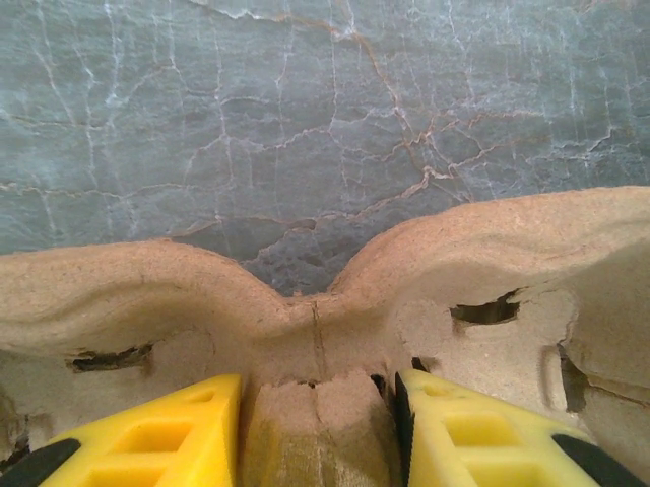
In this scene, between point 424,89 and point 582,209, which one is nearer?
point 582,209

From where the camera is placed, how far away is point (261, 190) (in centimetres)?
15.2

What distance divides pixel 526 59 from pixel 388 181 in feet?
0.305

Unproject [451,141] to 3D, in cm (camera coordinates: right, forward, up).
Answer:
(5.7, 17.4, 4.5)

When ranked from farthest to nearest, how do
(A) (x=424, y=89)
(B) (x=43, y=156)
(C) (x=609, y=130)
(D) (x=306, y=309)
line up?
(C) (x=609, y=130)
(A) (x=424, y=89)
(B) (x=43, y=156)
(D) (x=306, y=309)

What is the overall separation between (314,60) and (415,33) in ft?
0.158

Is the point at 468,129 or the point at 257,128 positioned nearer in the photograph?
the point at 257,128

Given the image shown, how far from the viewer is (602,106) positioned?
197 millimetres

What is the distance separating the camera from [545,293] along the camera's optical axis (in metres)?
0.114

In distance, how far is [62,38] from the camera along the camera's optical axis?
13.5cm

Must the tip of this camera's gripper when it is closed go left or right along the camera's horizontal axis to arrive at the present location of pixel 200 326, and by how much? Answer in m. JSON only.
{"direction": "left", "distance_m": 0.030}

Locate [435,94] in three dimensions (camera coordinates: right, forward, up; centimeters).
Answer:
(5.0, 17.2, 6.5)

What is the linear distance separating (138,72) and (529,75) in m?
0.169

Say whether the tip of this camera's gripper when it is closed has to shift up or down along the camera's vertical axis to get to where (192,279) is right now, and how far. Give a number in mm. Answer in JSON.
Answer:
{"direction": "up", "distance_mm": 27}

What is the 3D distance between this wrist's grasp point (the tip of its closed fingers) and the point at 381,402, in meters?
0.018

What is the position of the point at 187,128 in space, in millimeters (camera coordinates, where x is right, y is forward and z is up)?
(-48, 145, 42)

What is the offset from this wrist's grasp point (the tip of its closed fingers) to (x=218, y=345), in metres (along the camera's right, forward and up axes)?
(-0.026, 0.004, 0.010)

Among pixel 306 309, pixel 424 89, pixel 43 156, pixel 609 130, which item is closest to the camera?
pixel 306 309

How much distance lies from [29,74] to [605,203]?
0.172 meters

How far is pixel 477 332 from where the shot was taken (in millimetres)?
117

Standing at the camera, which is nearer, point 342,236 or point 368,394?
point 368,394

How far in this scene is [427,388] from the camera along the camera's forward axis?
8.0cm

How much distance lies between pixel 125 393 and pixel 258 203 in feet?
0.256

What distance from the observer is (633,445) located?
114mm

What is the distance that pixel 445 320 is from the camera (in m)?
0.112

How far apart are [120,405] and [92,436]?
4.1 centimetres

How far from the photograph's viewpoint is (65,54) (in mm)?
135
